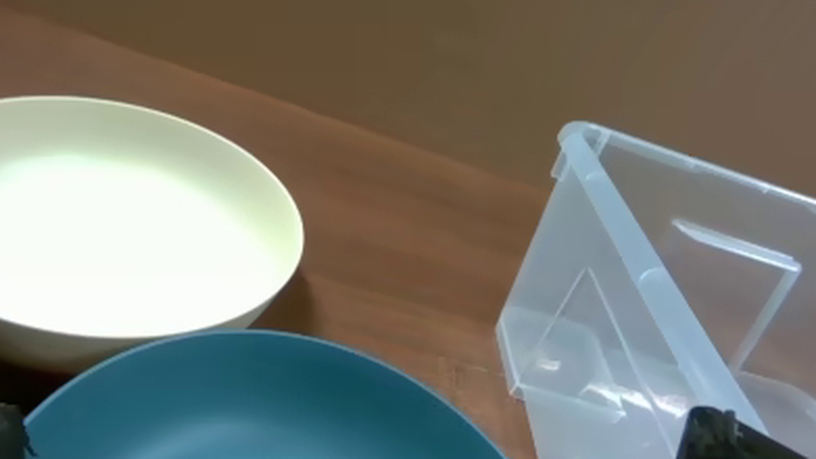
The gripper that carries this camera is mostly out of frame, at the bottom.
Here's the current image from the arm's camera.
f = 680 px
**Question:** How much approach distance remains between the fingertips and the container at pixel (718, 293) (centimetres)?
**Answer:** The along-axis distance from the fingertips to the container at pixel (718, 293) works out to 30.4 centimetres.

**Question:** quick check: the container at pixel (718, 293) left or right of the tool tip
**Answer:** To center on the container at pixel (718, 293), the arm must translate right.

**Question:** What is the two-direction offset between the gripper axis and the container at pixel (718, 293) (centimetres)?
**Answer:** To line the gripper up with the container at pixel (718, 293) in its own frame, it should move 24.1 centimetres right and 18.0 centimetres down.

